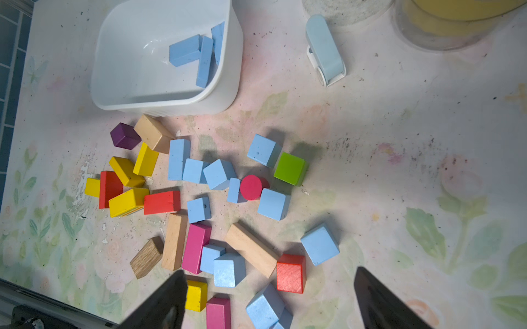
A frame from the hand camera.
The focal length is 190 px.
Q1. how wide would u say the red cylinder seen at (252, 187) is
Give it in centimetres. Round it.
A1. The red cylinder seen at (252, 187): about 3 cm.

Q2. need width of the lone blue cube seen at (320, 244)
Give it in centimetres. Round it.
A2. 3 cm or so.

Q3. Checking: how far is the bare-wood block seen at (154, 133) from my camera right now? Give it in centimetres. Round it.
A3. 29 cm.

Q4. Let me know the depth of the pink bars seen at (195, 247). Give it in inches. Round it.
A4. Roughly 10 in.

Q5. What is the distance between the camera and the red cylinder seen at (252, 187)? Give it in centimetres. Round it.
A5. It's 23 cm away.

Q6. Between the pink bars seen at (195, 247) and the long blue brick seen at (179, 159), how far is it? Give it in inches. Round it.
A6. Around 5 in, point to point.

